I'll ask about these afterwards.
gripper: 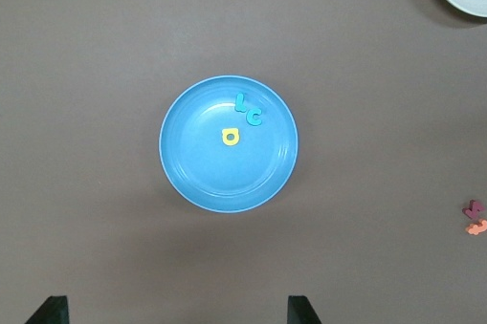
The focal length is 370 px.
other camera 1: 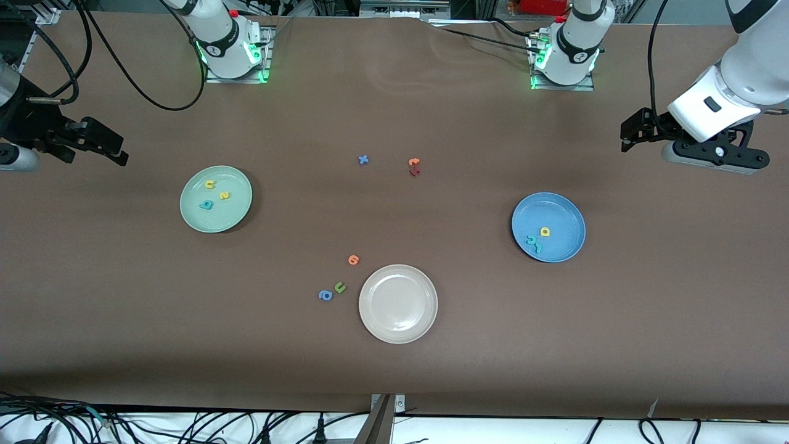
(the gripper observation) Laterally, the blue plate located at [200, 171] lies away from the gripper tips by 6 mm to the right.
